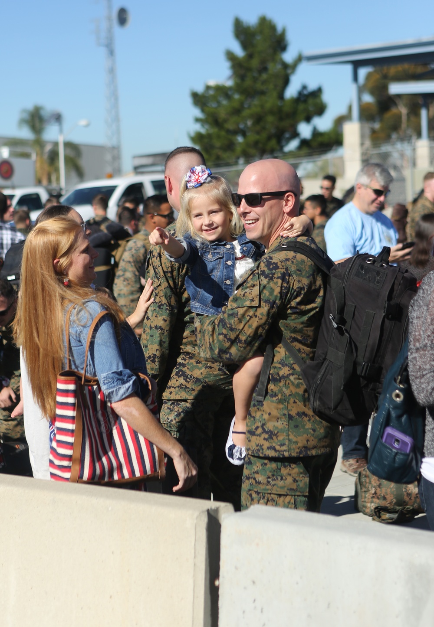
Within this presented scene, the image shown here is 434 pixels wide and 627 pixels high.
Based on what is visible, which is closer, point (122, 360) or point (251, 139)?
point (122, 360)

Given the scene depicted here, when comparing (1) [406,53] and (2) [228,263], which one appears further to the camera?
(1) [406,53]

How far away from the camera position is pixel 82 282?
2.92m

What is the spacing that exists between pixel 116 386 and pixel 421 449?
3.77 ft

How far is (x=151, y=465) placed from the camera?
2.80m

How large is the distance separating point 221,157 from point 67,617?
1563 inches

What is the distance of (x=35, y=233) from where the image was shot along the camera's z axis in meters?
2.89

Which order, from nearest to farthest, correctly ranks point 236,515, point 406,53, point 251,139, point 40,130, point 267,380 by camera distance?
point 236,515, point 267,380, point 406,53, point 251,139, point 40,130

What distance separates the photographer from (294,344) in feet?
9.18

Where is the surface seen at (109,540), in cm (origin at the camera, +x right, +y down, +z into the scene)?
(-37, 78, 242)

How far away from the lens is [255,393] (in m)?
2.81

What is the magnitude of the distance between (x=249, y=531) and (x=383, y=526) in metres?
0.40

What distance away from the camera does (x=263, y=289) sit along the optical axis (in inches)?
105

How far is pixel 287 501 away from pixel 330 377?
55 cm

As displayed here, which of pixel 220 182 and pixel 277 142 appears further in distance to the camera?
pixel 277 142

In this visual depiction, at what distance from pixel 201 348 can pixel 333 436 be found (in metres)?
0.63

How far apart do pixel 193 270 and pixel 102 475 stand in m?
1.18

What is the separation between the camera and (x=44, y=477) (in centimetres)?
303

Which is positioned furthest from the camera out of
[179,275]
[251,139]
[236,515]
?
[251,139]

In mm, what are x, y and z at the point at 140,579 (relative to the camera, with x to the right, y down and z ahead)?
(-255, 888, 2359)

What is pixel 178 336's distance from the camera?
143 inches

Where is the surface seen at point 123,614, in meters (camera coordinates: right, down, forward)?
(-0.32, 1.03, 2.41)

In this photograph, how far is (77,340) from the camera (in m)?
2.78
